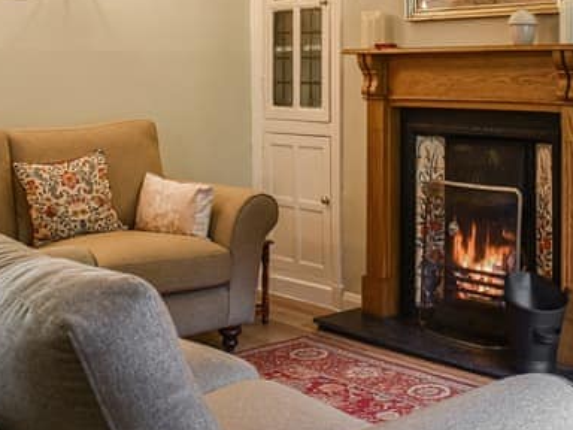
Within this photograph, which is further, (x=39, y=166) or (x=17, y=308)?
(x=39, y=166)

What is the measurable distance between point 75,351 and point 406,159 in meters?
3.70

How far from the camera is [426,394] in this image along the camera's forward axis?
374 centimetres

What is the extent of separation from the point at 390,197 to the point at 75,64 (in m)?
1.82

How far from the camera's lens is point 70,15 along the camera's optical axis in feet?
16.2

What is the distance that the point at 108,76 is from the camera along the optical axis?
5.09 metres

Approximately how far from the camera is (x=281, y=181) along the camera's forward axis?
552cm

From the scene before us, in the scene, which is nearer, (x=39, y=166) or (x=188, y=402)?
(x=188, y=402)

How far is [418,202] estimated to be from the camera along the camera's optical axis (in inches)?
184

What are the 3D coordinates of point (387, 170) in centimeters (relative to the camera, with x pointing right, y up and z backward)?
(51, 22, -468)

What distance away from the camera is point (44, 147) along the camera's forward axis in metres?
4.54

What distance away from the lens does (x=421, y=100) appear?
14.7ft

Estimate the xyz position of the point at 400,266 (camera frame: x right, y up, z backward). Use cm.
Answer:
(59, -27, -476)

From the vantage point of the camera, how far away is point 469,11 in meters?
4.35

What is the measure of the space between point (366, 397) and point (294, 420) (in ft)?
5.53

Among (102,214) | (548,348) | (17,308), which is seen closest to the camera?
(17,308)

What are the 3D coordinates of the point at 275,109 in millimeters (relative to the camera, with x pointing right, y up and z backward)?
(-66, 626, -5506)

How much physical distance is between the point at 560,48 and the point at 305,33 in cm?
190

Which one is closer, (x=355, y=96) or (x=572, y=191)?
(x=572, y=191)

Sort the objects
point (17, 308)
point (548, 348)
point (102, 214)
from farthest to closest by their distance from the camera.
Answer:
point (102, 214) > point (548, 348) > point (17, 308)

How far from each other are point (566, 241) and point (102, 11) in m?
2.75

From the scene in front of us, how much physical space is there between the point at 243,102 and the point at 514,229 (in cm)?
207

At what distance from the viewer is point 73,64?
4.97 meters
